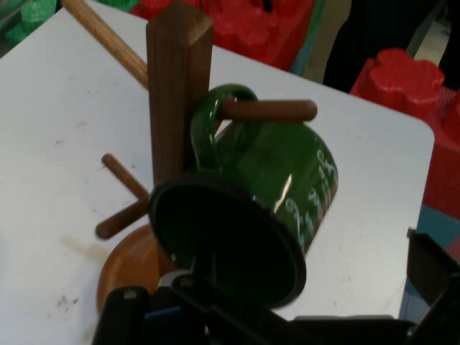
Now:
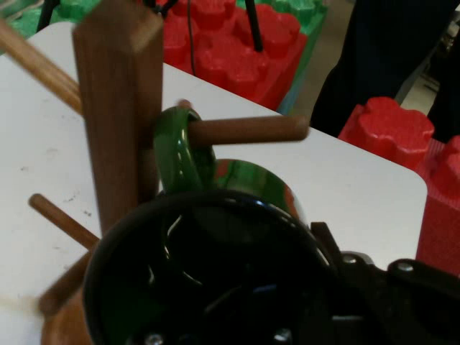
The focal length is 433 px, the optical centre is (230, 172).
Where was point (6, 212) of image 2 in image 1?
[49, 181]
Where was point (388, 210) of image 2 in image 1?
[397, 159]
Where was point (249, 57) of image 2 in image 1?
[259, 18]
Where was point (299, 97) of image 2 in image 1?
[312, 53]
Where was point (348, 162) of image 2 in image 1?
[358, 117]
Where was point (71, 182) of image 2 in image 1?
[103, 151]
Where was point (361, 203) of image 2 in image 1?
[371, 154]
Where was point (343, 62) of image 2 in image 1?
[353, 15]
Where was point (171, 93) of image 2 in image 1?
hidden
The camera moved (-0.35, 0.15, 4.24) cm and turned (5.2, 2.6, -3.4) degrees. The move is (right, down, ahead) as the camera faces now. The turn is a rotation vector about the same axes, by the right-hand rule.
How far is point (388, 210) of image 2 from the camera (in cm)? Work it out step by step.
Match in image 1: (397, 159)
Lens distortion: small
With the camera's turn undone = (397, 159) rotated by (-5.2, -2.6, 3.4) degrees = (374, 207)
Disparity in x = 374 − 388 = -14 px
Pixels from centre = 374 − 230 = 144 px
Depth = (focal length × move right − pixels from centre × move ahead) ÷ disparity = (433 × (-0.35) − 144 × 4.24) ÷ (-14) = (-151.55 − 610.56) ÷ (-14) = -762.11 ÷ (-14) = 54.4 cm
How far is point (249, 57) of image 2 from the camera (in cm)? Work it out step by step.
Match in image 1: (259, 18)
Lens distortion: small
With the camera's turn undone = (259, 18) rotated by (-5.2, -2.6, 3.4) degrees = (246, 63)
Disparity in y = 63 − 57 = 6 px, too small to triangulate
Estimated depth ≈ 77.1 cm
